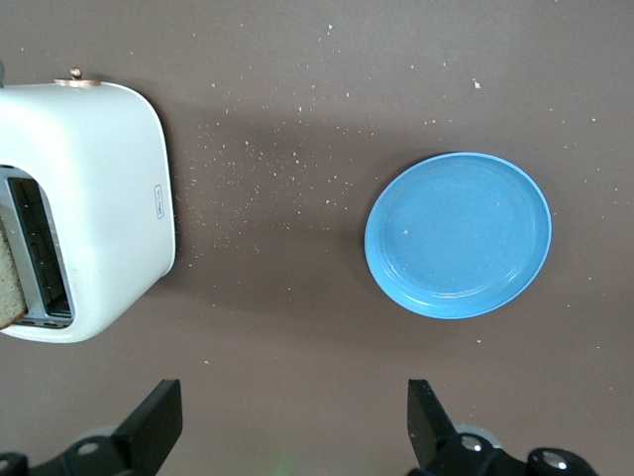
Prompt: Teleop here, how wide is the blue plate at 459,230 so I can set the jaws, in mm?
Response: About 197 mm.

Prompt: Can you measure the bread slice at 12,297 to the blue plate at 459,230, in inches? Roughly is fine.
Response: About 17 in.

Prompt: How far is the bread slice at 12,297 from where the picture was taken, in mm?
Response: About 332 mm.

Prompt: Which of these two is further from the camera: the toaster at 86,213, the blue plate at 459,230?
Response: The blue plate.

